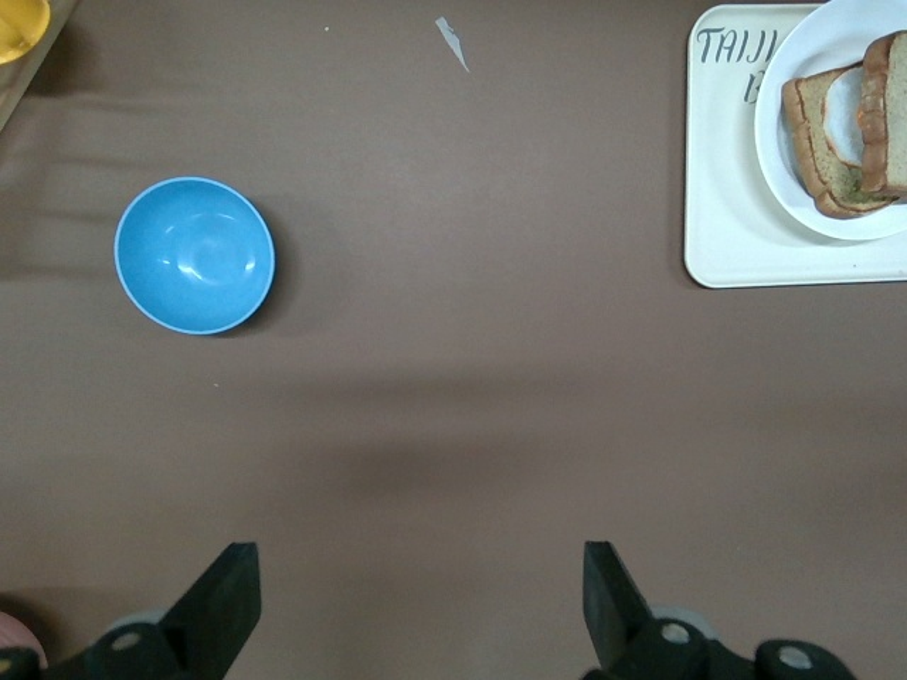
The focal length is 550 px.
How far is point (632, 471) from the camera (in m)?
0.578
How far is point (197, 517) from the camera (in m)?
0.557
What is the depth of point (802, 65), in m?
0.515
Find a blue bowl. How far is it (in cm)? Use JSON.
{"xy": [193, 247], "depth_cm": 50.6}
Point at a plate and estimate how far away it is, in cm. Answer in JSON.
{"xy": [832, 38], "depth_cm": 51.8}
